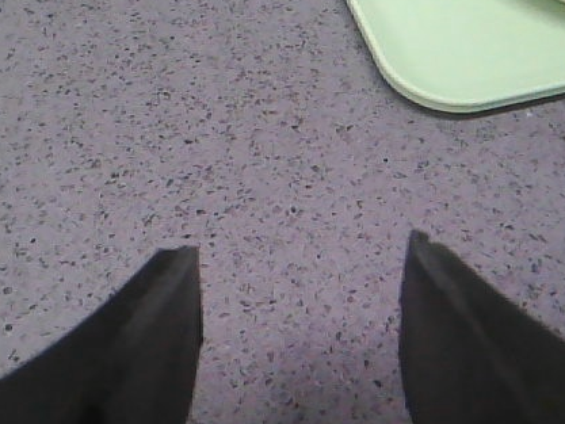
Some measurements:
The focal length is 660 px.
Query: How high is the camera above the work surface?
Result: 220 mm
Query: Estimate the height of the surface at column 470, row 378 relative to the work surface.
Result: 134 mm
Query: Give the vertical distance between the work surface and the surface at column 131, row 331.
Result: 136 mm
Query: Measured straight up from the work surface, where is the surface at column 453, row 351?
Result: 130 mm
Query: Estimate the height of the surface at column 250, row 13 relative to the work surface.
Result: 0 mm
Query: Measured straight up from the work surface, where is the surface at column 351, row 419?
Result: 0 mm
